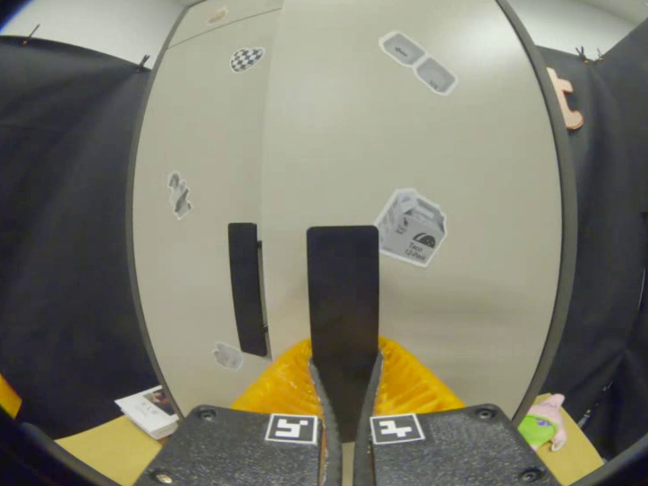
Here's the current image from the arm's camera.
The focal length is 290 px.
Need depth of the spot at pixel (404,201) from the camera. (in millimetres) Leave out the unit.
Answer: 156
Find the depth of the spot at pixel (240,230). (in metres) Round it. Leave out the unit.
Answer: 0.17
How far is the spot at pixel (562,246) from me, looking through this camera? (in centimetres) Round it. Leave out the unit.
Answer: 14
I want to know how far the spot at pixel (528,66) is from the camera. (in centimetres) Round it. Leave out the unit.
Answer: 13
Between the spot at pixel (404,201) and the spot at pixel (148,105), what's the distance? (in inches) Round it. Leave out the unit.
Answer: 9
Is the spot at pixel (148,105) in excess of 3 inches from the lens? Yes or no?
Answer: yes
